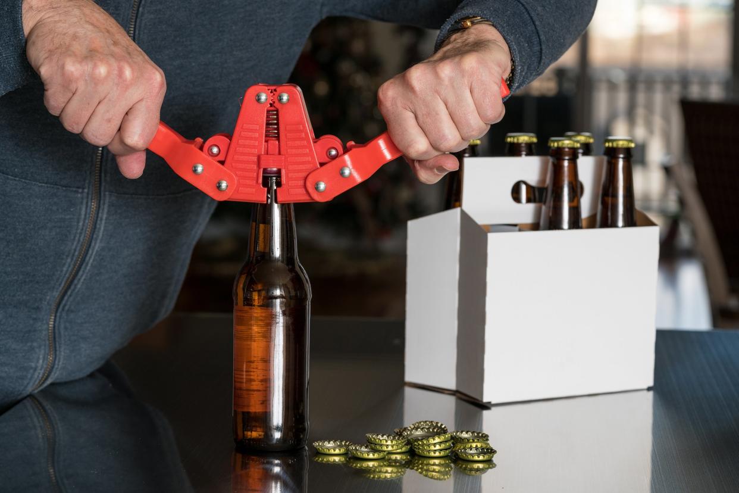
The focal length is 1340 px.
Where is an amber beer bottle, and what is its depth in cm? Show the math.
Position in the image: (271, 334)
Edges: (271, 449), (272, 177)
Size in pixels = sqrt((272 - 271)^2 + (449 - 177)^2) = 272 px
True size: about 20.8 cm
Depth = focal length * true size / size in pixels = 1340 * 20.8 / 272 = 102.5 cm
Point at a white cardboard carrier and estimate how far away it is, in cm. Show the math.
Position in the image: (529, 294)
Edges: (407, 272), (653, 316)
Size in pixels = sqrt((653 - 407)^2 + (316 - 272)^2) = 250 px
True size: about 22.8 cm
Depth = focal length * true size / size in pixels = 1340 * 22.8 / 250 = 122.2 cm
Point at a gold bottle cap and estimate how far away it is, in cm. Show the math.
Position in the image: (423, 433)
Edges: (403, 435), (445, 430)
Size in pixels = sqrt((445 - 403)^2 + (435 - 430)^2) = 42 px
True size: about 3.5 cm
Depth = focal length * true size / size in pixels = 1340 * 3.5 / 42 = 111.7 cm
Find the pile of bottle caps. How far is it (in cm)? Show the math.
Position in the image: (412, 452)
Edges: (316, 455), (495, 452)
Size in pixels = sqrt((495 - 316)^2 + (455 - 452)^2) = 179 px
True size: about 13.8 cm
Depth = focal length * true size / size in pixels = 1340 * 13.8 / 179 = 103.3 cm
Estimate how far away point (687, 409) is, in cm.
118.8
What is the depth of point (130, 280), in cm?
128.3
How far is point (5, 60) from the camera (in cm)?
101.4
